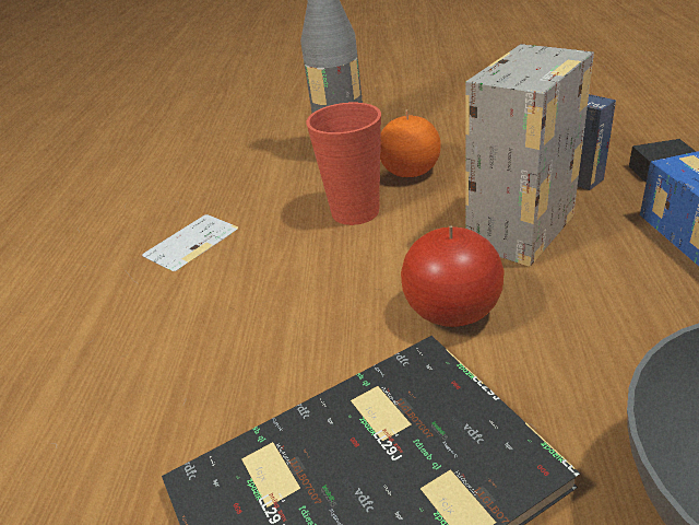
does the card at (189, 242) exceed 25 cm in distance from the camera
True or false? True.
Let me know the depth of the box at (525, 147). It's 46.2 cm away.
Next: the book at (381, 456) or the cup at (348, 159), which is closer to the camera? The book is closer to the camera.
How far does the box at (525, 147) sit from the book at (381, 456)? That's roughly 25.3 cm.
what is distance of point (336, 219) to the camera Roughly 61.2 cm from the viewpoint.
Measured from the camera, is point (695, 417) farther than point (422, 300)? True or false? False.
